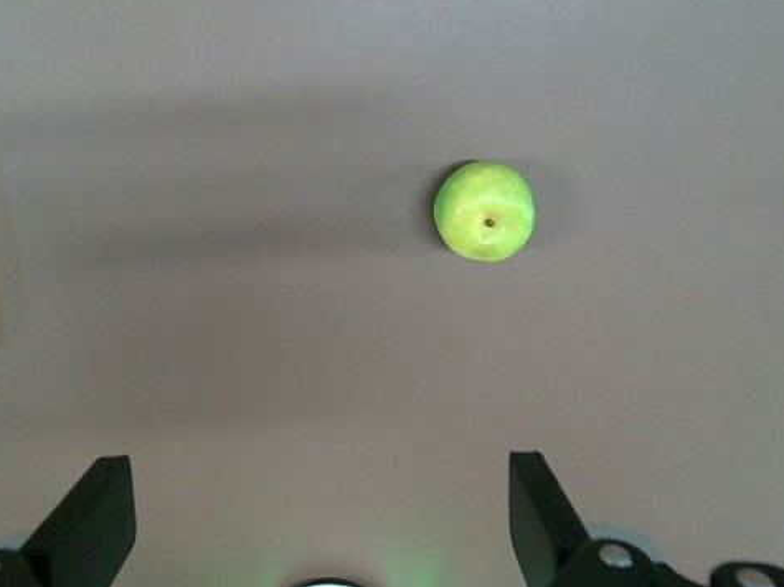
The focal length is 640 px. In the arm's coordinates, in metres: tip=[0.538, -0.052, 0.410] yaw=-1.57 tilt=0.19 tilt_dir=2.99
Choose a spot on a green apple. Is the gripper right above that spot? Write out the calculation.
Green apple: at (482, 206)
Going straight down, the gripper lands at: (359, 161)
Error right in the picture ≈ 0.098 m
Error up in the picture ≈ -0.025 m
Picture right, in the arm's axes = (cos(yaw), sin(yaw)) = (cos(-1.57), sin(-1.57)) = (0.001, -1.000)
Picture up, in the arm's axes = (-sin(yaw), cos(yaw)) = (1.000, 0.001)
Move = error right · picture right + error up · picture up = 0.098 · (0.001, -1.000) + (-0.025) · (1.000, 0.001) = (-0.025, -0.098) m
Target = tip + move = (0.538, -0.052) + (-0.025, -0.098) = (0.513, -0.150) m
Distance to move = √((-0.025)² + (-0.098)²) = 0.101 m
Lined up (within 0.02 m)? 0.101 ≥ 0.02, so no
